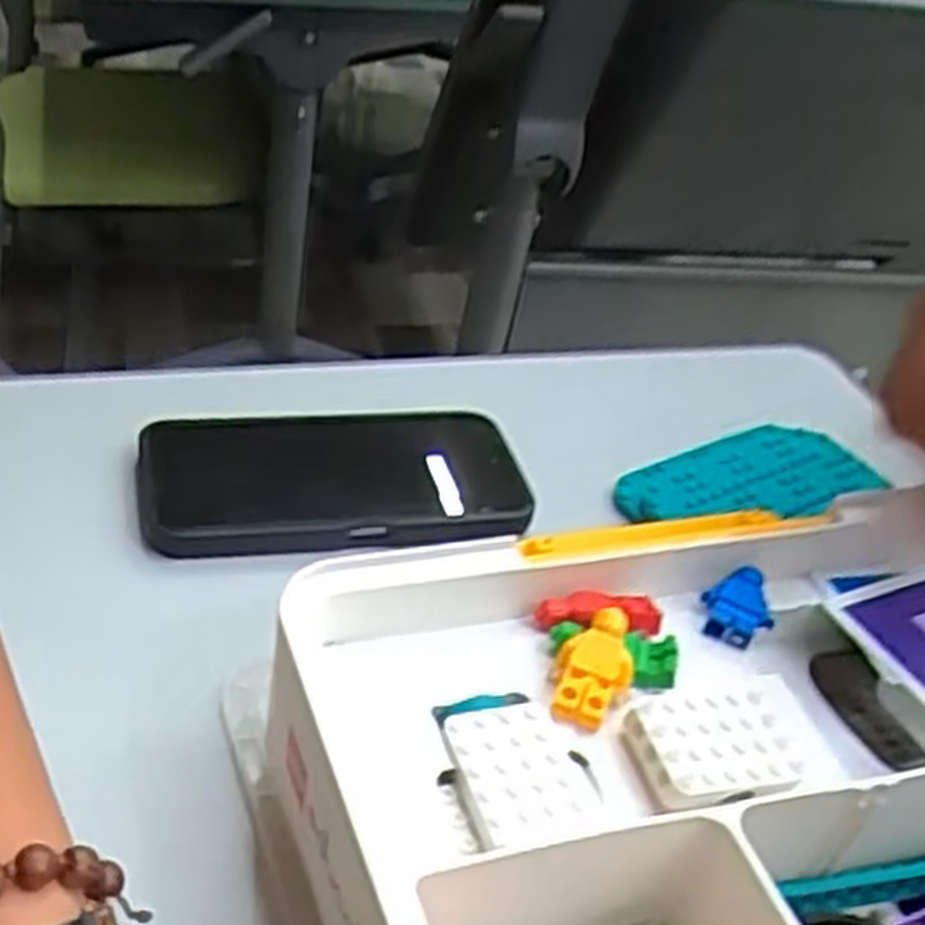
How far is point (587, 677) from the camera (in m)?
0.34
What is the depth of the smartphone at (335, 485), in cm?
49.9
